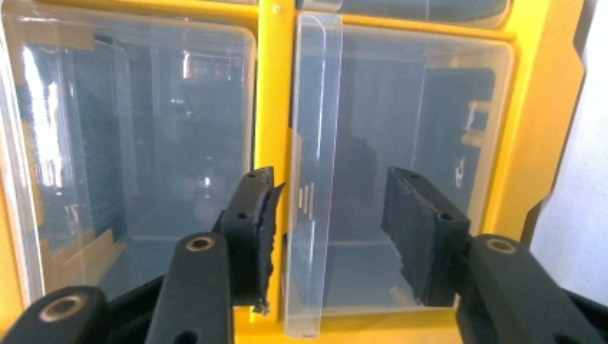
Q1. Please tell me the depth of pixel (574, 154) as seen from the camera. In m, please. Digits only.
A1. 0.119

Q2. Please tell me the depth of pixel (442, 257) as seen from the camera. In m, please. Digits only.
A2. 0.072

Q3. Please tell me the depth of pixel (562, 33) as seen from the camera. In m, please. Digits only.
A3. 0.110

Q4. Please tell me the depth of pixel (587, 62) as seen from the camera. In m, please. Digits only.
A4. 0.115

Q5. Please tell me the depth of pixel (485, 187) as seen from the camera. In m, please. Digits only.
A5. 0.128

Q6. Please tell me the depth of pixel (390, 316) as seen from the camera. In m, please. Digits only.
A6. 0.140

